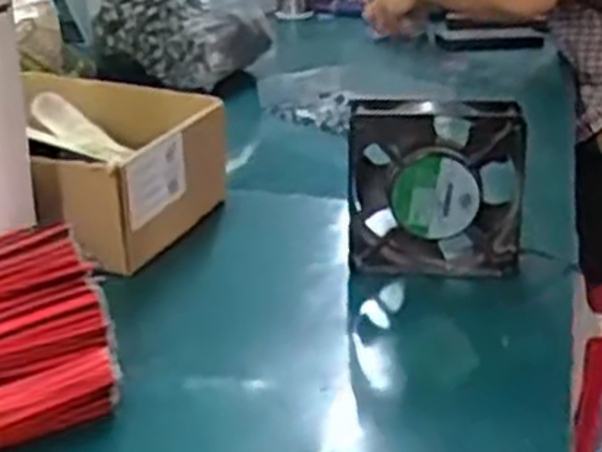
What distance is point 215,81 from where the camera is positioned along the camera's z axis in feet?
4.014

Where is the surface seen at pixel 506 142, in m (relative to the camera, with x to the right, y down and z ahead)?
(0.137, -0.056, 0.675)

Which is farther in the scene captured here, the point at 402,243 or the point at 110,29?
the point at 110,29

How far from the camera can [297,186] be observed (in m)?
0.879

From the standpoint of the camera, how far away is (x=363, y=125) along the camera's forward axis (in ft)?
2.239

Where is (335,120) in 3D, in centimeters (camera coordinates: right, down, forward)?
(3.7, -11.3, 108.5)

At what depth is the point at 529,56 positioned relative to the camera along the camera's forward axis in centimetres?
139.3

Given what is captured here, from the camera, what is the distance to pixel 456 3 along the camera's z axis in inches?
54.92

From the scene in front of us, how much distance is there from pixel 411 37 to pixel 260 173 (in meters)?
0.670

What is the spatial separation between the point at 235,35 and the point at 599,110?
18.53 inches

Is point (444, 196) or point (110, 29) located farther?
point (110, 29)

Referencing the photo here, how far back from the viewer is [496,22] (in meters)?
1.501

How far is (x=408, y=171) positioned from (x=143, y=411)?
0.240m

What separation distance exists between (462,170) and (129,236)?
0.244 meters

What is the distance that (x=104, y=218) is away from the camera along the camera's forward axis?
2.429 ft

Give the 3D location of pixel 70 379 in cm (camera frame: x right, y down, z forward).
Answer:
(-12.3, 8.2, 55.8)

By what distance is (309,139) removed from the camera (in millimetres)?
1040

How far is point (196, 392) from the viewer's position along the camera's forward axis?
1.927 ft

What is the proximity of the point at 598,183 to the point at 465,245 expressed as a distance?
2.096 feet

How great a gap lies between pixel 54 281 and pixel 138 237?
0.179 meters
